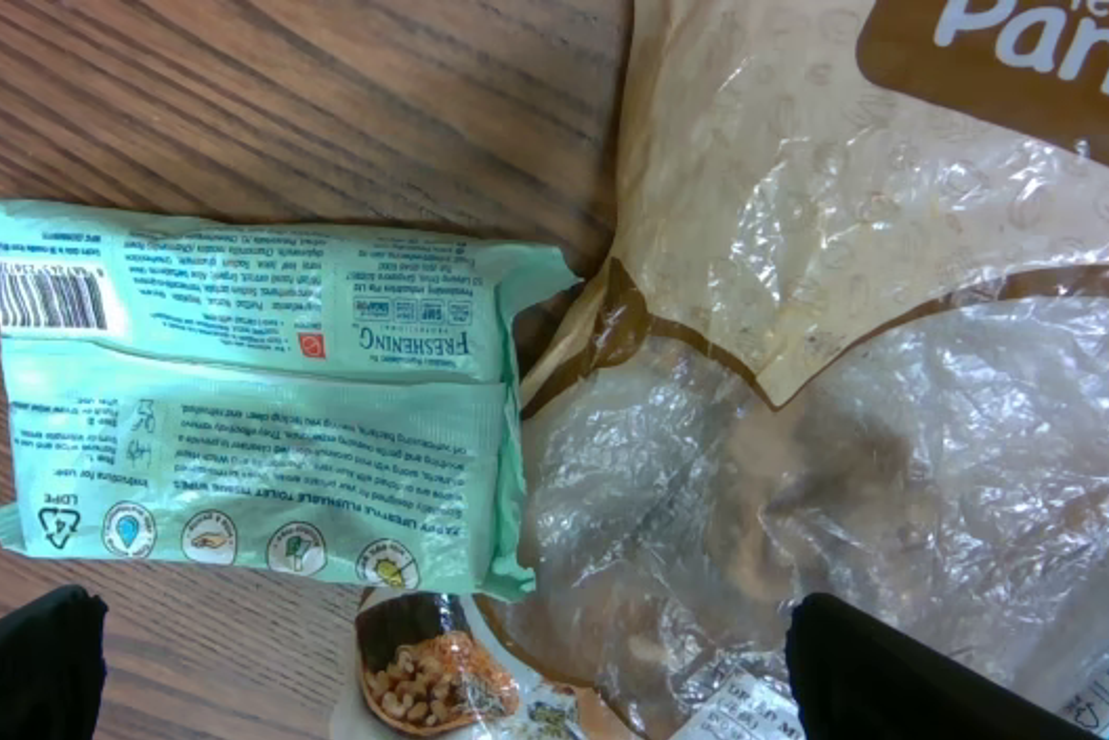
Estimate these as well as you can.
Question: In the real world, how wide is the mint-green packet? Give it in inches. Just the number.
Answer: 2.7

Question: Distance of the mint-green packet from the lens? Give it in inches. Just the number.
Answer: 5.2

